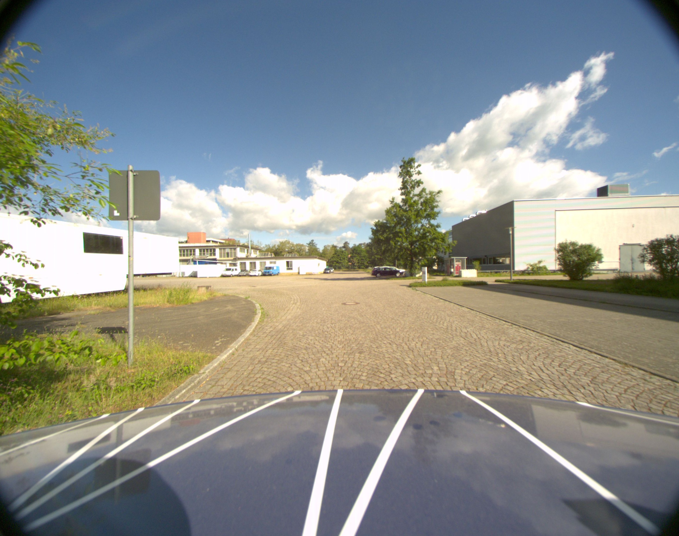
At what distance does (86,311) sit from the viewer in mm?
9535

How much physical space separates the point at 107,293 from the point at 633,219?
4761cm

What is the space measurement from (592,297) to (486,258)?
1314 inches

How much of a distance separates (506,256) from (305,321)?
30.8m

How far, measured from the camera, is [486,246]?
3352 cm

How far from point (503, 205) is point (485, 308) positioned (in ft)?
90.7

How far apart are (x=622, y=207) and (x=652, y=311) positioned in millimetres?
31438

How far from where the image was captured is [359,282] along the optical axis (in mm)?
24594

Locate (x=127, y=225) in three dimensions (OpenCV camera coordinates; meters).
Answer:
(-3.09, -0.65, 3.46)

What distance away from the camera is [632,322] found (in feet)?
19.3

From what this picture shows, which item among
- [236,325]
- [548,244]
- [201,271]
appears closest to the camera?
[236,325]

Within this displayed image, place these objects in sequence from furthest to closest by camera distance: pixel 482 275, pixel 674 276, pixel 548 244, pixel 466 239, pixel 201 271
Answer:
pixel 201 271 → pixel 466 239 → pixel 548 244 → pixel 482 275 → pixel 674 276

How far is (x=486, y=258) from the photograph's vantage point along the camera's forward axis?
1566 inches

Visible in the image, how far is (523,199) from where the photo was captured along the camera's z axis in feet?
89.6

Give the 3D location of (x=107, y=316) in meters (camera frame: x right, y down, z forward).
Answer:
(-8.59, 1.66, 8.77)

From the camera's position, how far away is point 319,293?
613 inches

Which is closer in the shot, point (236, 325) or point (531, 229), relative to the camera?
point (236, 325)

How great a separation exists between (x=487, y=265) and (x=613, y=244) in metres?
12.3

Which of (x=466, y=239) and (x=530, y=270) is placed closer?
(x=530, y=270)

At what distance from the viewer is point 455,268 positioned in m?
28.3

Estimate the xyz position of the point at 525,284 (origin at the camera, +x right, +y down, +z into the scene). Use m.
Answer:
(12.24, 0.94, 15.81)

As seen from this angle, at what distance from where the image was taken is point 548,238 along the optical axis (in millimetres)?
27242

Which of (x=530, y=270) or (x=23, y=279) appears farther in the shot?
(x=530, y=270)
